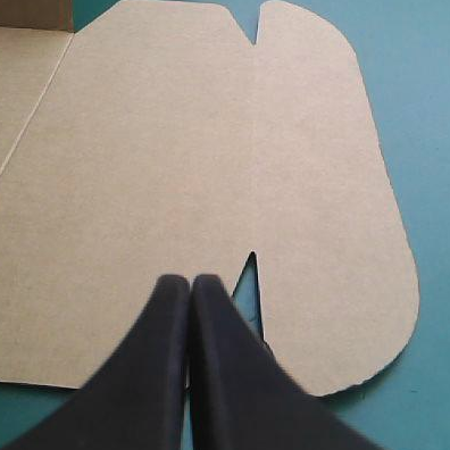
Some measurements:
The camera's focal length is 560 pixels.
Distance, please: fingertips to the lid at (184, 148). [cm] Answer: 30.6 cm.
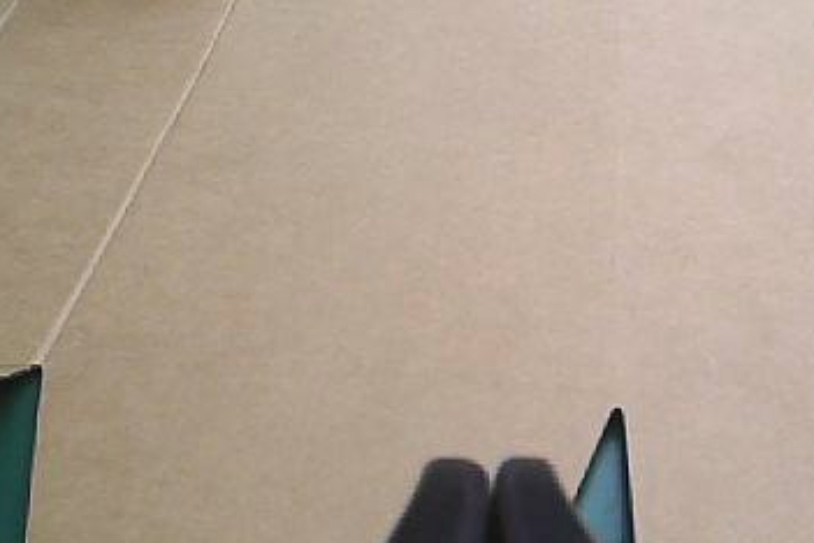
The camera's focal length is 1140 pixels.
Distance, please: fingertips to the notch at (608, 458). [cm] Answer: 21.9 cm.
